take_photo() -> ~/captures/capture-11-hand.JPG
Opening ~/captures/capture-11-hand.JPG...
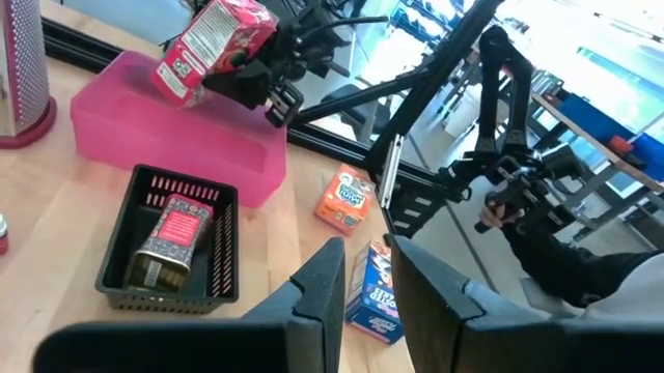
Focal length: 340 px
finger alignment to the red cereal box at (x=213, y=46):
127 mm to the left / 75 mm up.
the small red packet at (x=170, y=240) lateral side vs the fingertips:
Left.
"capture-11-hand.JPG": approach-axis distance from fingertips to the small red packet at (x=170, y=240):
164 mm.
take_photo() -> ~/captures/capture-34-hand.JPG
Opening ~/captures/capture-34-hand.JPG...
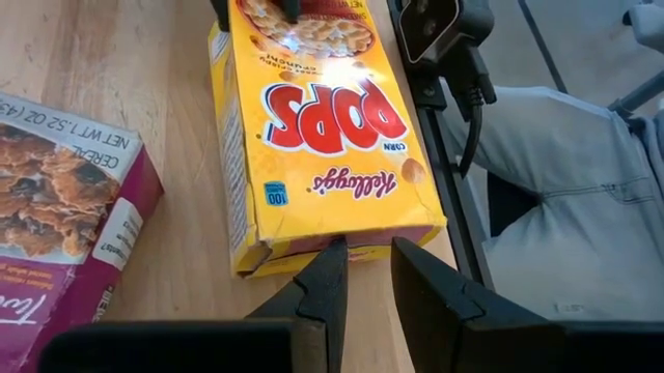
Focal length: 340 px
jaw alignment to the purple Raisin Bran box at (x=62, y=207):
81 mm to the left / 21 mm up.
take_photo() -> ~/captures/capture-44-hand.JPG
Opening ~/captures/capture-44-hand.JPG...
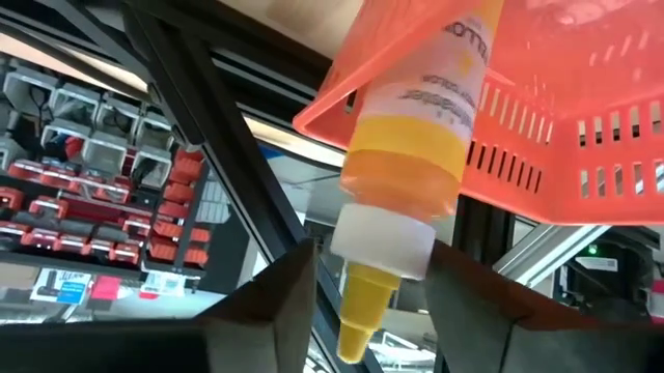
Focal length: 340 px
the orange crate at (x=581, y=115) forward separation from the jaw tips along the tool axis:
69 mm.
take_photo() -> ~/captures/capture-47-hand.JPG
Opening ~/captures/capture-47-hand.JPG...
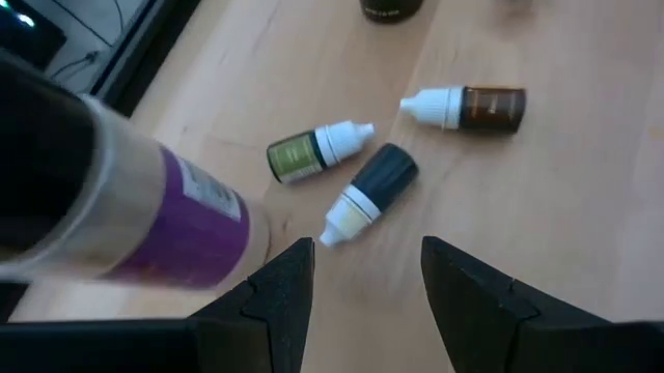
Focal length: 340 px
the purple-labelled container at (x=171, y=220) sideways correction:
56 mm to the left.
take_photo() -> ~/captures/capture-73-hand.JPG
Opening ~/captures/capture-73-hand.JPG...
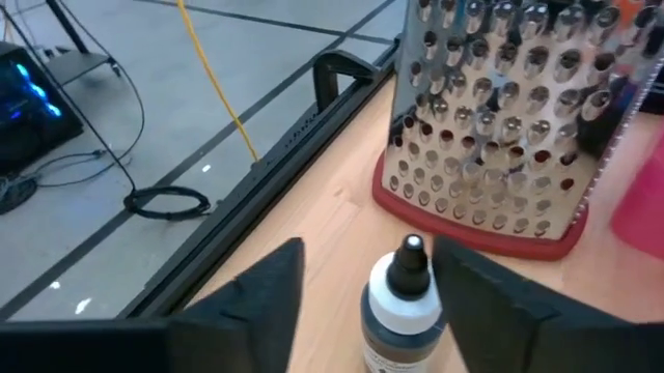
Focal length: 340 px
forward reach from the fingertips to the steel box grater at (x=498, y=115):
81 mm.
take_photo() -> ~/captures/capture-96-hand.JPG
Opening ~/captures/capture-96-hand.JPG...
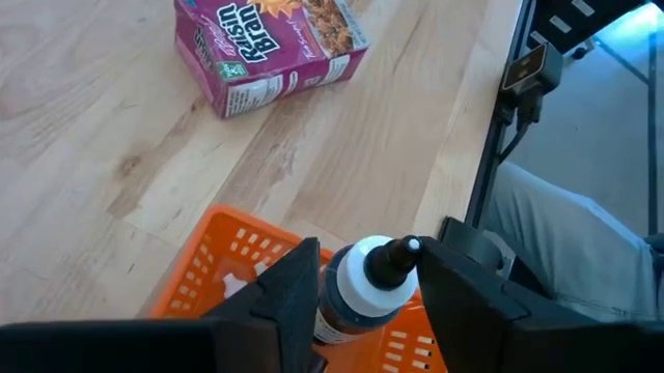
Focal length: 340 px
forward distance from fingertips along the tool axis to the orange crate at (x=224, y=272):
71 mm.
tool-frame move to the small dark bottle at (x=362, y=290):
1 mm to the left / 13 mm down / 4 mm back.
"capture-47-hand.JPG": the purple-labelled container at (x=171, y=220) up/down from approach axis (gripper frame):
15 mm up.
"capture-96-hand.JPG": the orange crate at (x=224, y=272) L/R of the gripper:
Left.
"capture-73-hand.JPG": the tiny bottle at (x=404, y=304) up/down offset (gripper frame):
21 mm down.
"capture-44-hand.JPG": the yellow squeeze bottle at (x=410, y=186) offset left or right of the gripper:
11 mm to the right.
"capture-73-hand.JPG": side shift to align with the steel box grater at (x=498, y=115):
75 mm to the right.
